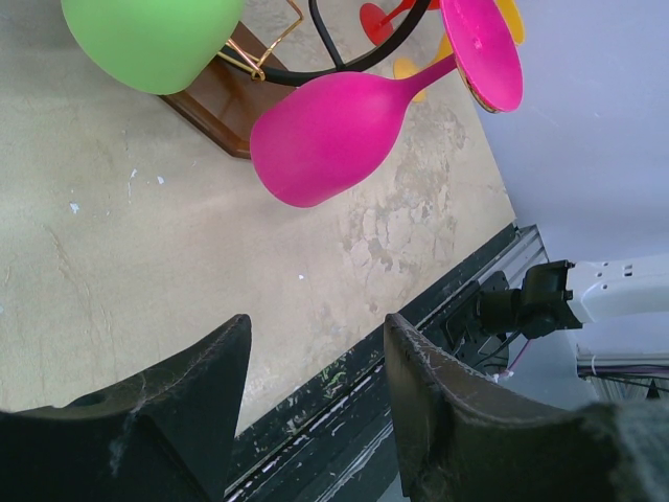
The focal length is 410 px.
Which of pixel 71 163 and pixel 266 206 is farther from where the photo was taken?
pixel 266 206

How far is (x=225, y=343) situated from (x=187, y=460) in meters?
0.034

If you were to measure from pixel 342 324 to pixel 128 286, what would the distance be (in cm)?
22.4

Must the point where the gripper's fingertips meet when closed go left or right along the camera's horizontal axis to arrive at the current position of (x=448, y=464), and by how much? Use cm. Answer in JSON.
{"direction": "right", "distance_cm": 2.7}

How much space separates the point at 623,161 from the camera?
67.4 cm

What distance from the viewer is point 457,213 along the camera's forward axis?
652 millimetres

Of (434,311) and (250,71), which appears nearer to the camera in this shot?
(250,71)

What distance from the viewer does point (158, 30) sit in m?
0.210

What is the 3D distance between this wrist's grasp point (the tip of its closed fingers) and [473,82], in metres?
0.130

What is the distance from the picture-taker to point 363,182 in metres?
0.522

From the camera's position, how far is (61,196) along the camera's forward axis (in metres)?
0.300

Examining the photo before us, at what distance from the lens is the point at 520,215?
0.831m

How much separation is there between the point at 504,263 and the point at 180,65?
628 mm

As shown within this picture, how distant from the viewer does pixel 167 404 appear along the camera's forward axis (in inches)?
2.93

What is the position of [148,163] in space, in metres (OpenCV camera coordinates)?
(-0.164, -0.078, 0.348)

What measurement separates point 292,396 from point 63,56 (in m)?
0.352

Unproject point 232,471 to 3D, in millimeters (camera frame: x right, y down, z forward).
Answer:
(-92, 185, 344)

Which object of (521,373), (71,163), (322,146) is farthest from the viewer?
(521,373)

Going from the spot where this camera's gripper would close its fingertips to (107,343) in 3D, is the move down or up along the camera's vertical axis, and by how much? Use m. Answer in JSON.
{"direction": "down", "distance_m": 0.042}

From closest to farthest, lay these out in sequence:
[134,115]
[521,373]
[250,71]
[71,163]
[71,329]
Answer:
[71,329] < [71,163] < [134,115] < [250,71] < [521,373]

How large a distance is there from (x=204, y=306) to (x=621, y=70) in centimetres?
71.0

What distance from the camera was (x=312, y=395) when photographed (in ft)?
1.350

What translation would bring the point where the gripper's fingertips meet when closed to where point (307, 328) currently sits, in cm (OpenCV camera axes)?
(-2.5, 5.2, 27.5)

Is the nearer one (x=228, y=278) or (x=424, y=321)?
(x=228, y=278)

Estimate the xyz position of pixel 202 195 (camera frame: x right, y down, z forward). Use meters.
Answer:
(-0.127, -0.055, 0.374)

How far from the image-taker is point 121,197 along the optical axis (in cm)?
32.8

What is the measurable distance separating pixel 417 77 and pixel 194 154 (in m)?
0.233
